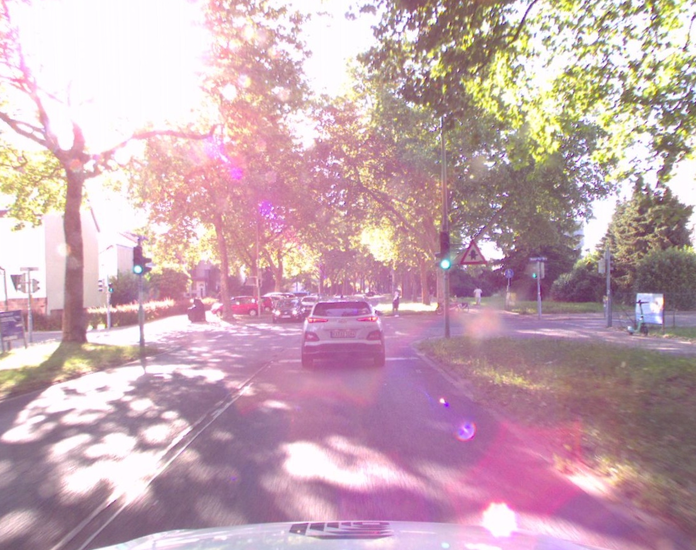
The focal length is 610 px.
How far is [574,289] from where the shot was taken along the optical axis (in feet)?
194

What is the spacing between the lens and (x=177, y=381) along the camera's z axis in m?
11.3

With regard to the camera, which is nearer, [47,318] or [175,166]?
[175,166]

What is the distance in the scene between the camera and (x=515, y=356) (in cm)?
1249

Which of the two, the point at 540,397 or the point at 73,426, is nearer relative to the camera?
the point at 73,426

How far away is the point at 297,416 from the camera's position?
7585 mm

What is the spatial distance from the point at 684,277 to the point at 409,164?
1853cm

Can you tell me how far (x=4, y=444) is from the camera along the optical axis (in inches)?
255

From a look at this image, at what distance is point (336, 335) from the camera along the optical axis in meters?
12.5

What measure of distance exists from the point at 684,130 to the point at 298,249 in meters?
53.6

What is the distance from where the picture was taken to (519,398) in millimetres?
7777

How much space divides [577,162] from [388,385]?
30140 mm

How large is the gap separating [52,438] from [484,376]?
650 cm

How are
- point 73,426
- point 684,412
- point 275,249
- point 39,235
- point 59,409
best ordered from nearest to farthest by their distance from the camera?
point 684,412
point 73,426
point 59,409
point 39,235
point 275,249

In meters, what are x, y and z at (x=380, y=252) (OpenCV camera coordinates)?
(3.38, -2.37, 67.53)

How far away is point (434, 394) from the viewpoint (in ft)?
30.5

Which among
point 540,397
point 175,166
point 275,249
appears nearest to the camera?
point 540,397

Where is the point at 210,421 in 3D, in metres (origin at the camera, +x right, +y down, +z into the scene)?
(-1.71, 1.78, 7.40)

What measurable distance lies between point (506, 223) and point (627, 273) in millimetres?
10607

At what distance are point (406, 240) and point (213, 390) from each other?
52.0 m

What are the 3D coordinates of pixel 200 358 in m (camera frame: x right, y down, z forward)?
(-3.93, 2.17, 15.95)

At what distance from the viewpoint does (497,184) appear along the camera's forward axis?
117 ft

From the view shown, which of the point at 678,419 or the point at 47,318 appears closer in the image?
the point at 678,419
